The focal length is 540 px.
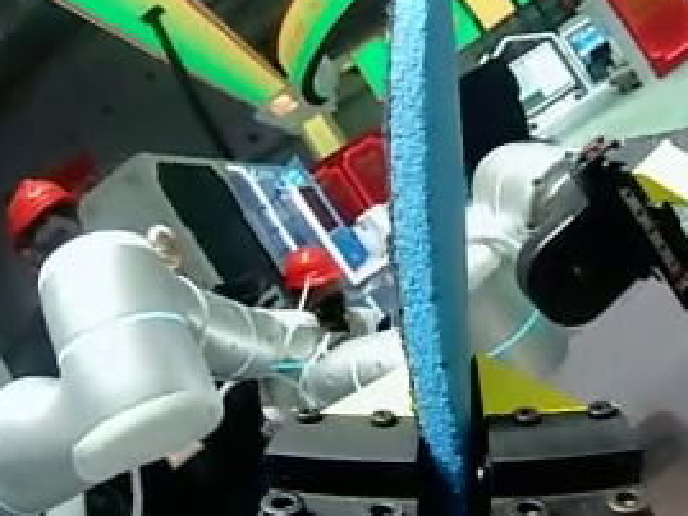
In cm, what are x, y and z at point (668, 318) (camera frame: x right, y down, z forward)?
(53.2, 12.0, 78.8)

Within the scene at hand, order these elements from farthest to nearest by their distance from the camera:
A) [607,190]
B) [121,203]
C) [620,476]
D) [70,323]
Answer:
1. [121,203]
2. [70,323]
3. [607,190]
4. [620,476]

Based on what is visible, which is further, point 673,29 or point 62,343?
point 673,29

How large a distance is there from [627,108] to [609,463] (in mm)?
7279

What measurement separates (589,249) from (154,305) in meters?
0.332

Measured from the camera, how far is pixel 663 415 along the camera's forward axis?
1.973 ft

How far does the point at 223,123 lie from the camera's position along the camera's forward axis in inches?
322.87

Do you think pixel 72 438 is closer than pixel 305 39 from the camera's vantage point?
Yes

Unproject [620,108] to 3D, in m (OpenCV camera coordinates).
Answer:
(3.685, -1.956, 6.387)

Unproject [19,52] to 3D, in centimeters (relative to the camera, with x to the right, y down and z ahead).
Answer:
(-477.6, -257.2, 632.0)

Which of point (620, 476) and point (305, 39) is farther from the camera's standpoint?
point (305, 39)

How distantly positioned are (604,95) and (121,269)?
8.286 metres

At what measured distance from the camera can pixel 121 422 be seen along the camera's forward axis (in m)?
0.384

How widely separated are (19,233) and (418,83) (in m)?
1.666

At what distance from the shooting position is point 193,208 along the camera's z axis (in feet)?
18.597

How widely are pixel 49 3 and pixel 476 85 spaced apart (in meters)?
6.014

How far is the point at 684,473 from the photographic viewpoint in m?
0.487

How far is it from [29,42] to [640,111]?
8.173 metres

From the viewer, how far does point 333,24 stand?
7.502 m

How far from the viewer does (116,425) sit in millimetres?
385

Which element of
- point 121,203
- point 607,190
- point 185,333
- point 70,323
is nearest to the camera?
point 607,190

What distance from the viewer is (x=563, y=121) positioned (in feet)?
24.803

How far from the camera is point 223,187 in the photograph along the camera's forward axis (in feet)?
21.438
